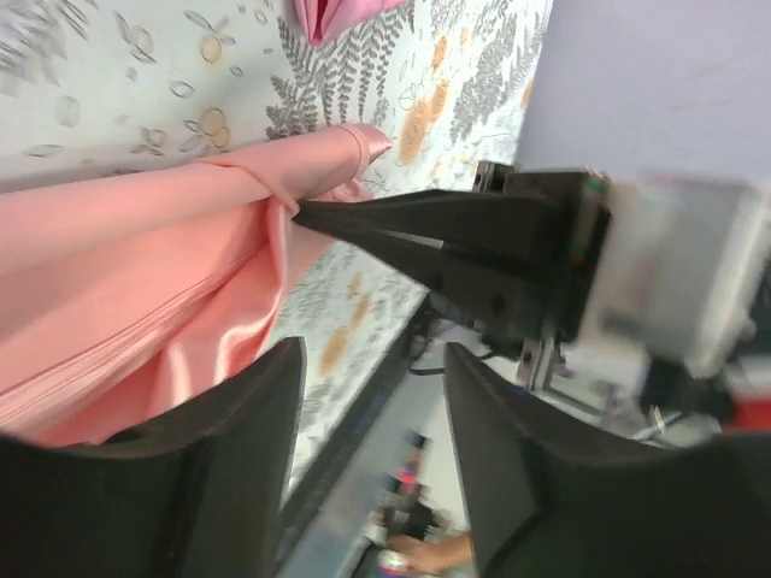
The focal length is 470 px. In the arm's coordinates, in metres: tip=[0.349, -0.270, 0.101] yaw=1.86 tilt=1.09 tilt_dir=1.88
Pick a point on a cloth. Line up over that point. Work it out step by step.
Cloth: at (146, 282)
Going straight down, the gripper lands at: (179, 264)
Gap right in the image ≈ -0.014 m
Gap up in the image ≈ 0.003 m
Image right, in the arm's axes = (cos(yaw), sin(yaw)) = (cos(1.86), sin(1.86)) = (-0.285, 0.958)
Image up, in the arm's axes = (-sin(yaw), cos(yaw)) = (-0.958, -0.285)
Move = gap right × image right + gap up × image up = -0.014 × (-0.285, 0.958) + 0.003 × (-0.958, -0.285) = (0.001, -0.014) m
Goal = tip + move = (0.349, -0.270) + (0.001, -0.014) = (0.350, -0.284) m
Length of the move = √(0.001² + (-0.014)²) = 0.014 m
Lined up to begin with (within 0.02 m)? 0.014 < 0.02, so yes
